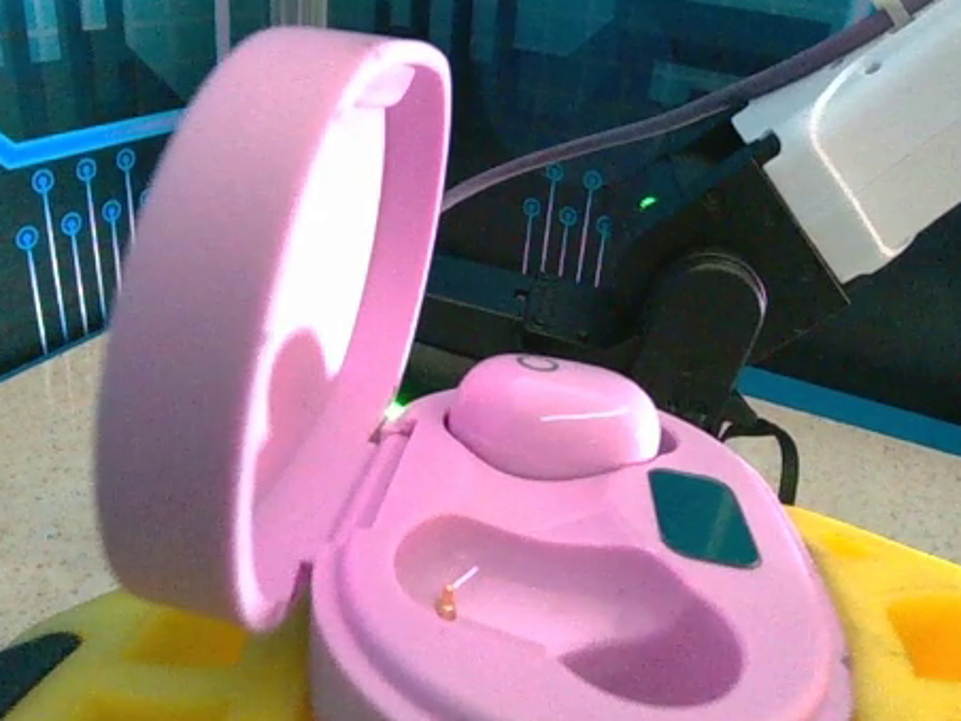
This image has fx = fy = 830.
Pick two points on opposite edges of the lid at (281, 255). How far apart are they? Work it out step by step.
Actual size ≈ 3.7 cm
Opposite edges: (183, 606), (344, 33)
Size in the image = sqrt((344 - 183)^2 + (606 - 33)^2) = 595 px
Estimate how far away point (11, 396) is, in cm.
56.2
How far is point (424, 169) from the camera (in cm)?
8.4
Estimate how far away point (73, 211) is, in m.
0.628
